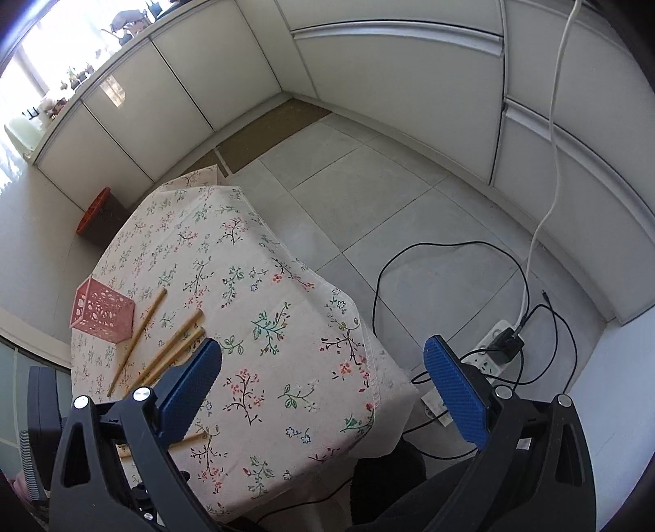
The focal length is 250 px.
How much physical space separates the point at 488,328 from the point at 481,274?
11.5 cm

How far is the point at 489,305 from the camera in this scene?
412mm

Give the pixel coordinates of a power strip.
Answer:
(480, 362)

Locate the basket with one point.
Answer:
(105, 315)

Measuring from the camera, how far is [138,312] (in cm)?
33.4

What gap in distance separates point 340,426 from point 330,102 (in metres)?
0.967

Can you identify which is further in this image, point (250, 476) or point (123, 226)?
point (123, 226)

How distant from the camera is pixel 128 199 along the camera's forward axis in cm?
98.8

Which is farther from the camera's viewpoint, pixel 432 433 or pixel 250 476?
pixel 432 433

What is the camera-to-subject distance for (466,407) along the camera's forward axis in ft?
0.219

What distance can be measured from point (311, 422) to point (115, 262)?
0.555 meters

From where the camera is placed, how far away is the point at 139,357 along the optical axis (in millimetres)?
289

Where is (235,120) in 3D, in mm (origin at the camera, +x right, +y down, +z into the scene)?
(-449, -766, 1064)

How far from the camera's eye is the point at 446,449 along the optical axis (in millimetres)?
316

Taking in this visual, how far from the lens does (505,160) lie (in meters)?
0.346

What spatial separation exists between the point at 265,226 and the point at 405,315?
0.305 metres

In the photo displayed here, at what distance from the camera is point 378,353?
0.680 ft

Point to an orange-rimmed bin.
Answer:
(98, 217)

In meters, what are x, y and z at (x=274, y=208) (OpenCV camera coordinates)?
(-0.146, -0.185, 0.729)
